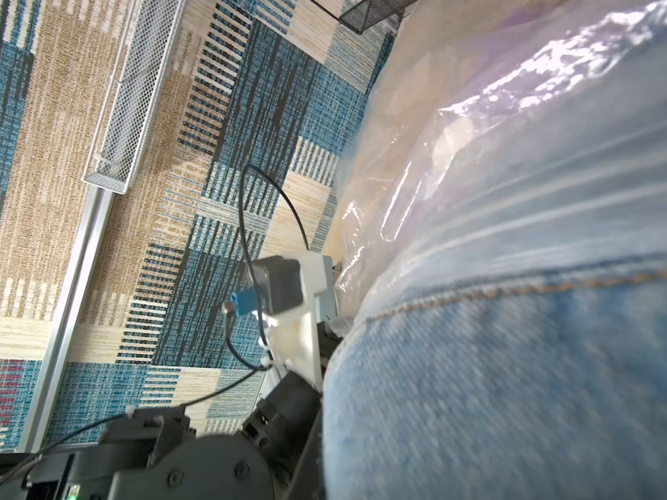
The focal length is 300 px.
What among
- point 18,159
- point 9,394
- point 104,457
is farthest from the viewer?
point 9,394

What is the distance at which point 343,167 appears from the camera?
678 mm

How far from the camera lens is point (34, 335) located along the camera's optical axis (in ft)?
1.857

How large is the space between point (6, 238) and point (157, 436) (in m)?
0.523

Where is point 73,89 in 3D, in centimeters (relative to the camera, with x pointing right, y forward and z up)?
(-40.1, 49.6, 23.2)

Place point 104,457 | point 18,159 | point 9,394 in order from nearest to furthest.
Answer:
point 104,457
point 18,159
point 9,394

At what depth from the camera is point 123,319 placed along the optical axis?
0.620 m

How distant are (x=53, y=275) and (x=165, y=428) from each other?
1.677 ft

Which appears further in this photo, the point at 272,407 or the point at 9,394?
the point at 9,394

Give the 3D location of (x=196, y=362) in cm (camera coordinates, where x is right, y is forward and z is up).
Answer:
(-31.1, 70.5, -24.1)

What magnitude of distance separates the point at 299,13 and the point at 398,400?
69.6cm

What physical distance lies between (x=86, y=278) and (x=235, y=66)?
0.439m

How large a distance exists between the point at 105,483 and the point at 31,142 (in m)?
0.528

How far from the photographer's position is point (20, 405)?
0.588m

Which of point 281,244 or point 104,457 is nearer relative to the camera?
point 104,457

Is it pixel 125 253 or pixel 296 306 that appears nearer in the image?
pixel 296 306

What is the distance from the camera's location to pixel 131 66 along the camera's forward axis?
0.487m

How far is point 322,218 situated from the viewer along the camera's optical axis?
28.42 inches

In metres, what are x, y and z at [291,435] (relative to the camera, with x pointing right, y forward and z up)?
(-0.028, 0.207, -0.120)

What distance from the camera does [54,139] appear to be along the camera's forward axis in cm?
50.4

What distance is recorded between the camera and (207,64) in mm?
552

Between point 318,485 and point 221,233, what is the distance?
0.629m

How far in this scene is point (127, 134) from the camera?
1.625ft
